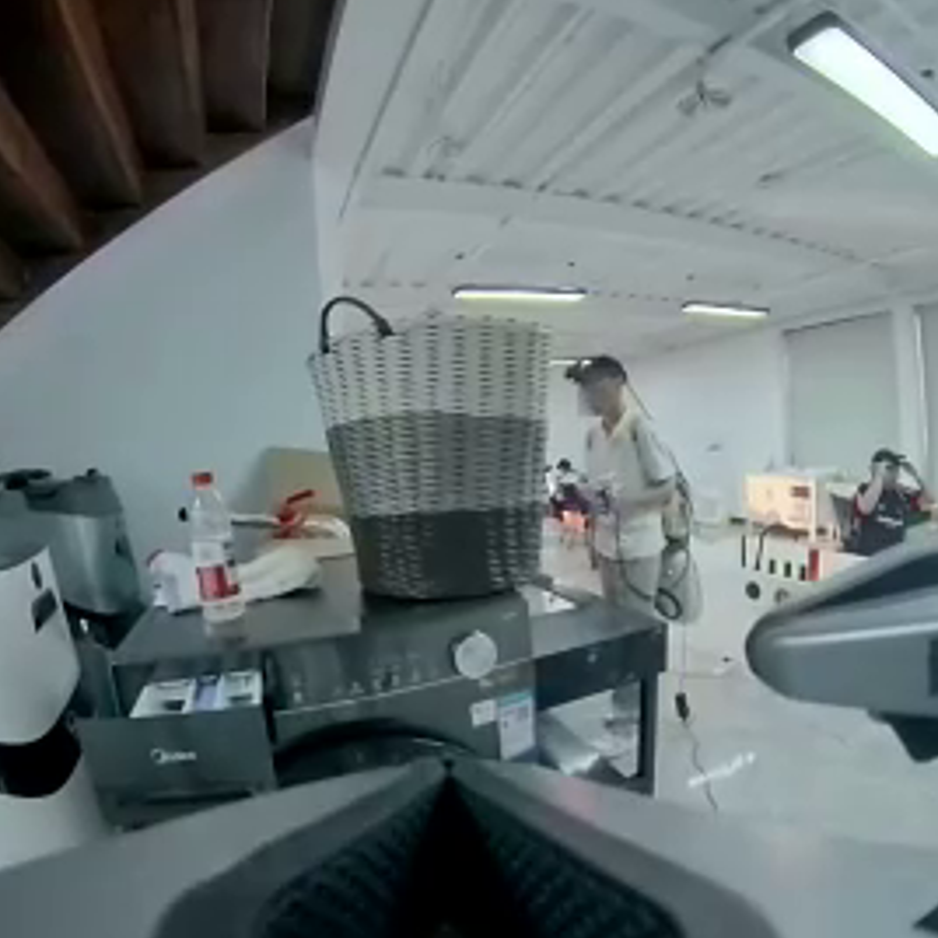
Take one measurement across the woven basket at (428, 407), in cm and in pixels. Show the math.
Physical size ≈ 33.4 cm
Edges: (330, 446), (544, 454)
Size in pixels = √((544 - 330)² + (454 - 446)²) = 214 px
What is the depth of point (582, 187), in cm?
287.6
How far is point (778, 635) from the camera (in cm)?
14.6
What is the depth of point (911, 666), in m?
0.116
